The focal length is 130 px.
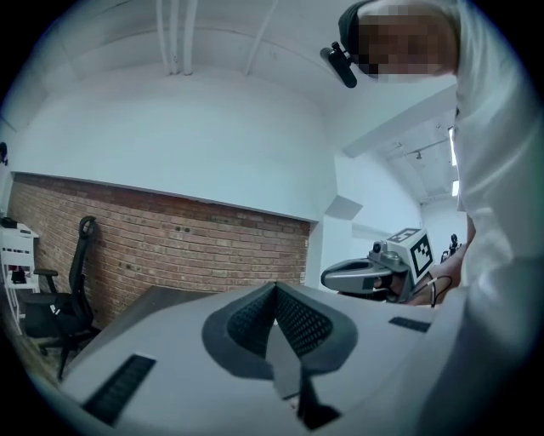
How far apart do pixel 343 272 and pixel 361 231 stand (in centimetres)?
174.0

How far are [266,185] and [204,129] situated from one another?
692 mm

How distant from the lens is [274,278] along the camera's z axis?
104.9 cm

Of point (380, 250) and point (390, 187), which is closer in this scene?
point (380, 250)

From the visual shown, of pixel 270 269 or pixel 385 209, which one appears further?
pixel 385 209

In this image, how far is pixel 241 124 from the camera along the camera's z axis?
0.96 metres

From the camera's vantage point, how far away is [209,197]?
806 mm

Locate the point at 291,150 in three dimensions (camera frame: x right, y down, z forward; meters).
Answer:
(0.180, -0.642, 1.121)

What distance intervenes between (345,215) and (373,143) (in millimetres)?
751

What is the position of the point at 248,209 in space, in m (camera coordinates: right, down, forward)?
(-0.199, -0.069, 1.039)

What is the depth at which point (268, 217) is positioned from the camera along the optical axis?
3.598 feet

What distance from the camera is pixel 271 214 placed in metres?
1.11

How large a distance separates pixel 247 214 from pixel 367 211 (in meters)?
1.58

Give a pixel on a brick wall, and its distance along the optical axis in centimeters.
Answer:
(170, 248), 77.7 centimeters

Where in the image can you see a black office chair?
[65, 297]

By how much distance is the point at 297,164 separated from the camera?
111.9 centimetres

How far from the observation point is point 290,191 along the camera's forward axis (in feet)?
3.46

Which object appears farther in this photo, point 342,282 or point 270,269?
point 270,269

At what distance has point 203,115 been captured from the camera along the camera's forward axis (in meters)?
0.84
